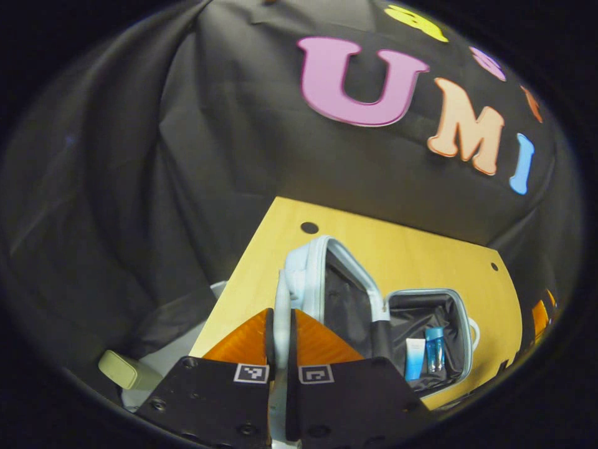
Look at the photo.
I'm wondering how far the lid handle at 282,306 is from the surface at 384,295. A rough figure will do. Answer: 39 centimeters or so.
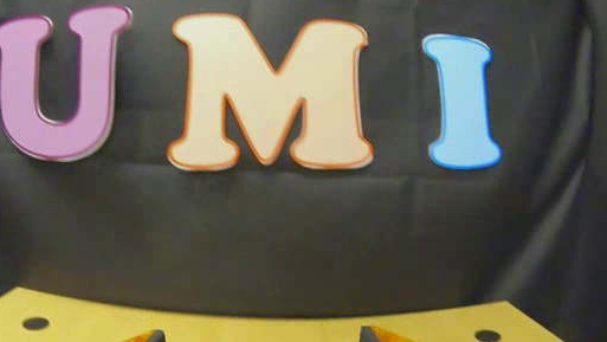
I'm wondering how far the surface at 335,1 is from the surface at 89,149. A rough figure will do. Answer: 56 centimeters or so.
